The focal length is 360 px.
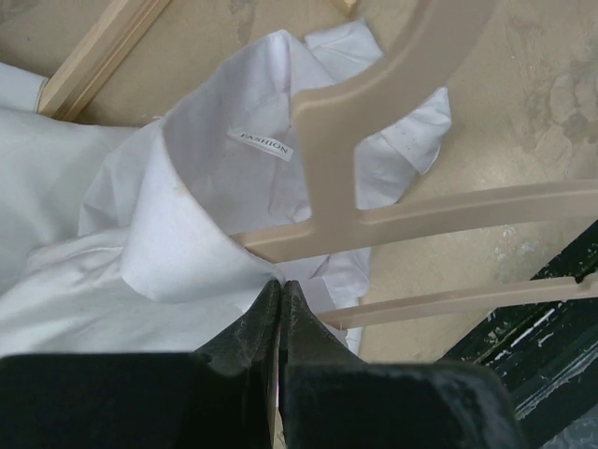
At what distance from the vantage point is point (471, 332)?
38.3 cm

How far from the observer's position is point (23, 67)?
34.3 cm

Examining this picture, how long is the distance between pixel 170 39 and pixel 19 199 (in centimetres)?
19.6

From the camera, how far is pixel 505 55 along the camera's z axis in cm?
33.6

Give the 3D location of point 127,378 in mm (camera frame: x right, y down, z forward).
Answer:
(-16, 13, 32)

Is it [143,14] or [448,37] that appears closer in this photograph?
[448,37]

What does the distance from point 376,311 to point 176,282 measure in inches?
4.37

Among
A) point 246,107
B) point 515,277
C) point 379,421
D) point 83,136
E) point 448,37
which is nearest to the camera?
point 379,421

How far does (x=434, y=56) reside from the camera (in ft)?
0.27

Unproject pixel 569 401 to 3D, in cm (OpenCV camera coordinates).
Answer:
(28.2, 18.4, 38.1)

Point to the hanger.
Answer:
[341,159]

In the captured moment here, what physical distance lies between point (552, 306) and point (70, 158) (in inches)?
19.09

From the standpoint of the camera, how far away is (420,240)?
36.4cm

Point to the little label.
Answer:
(260,143)

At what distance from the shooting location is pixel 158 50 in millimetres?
339

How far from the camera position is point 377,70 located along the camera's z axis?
0.286 ft

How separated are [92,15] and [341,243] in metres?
0.35

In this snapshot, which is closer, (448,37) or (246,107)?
(448,37)

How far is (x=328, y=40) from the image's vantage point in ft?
1.02
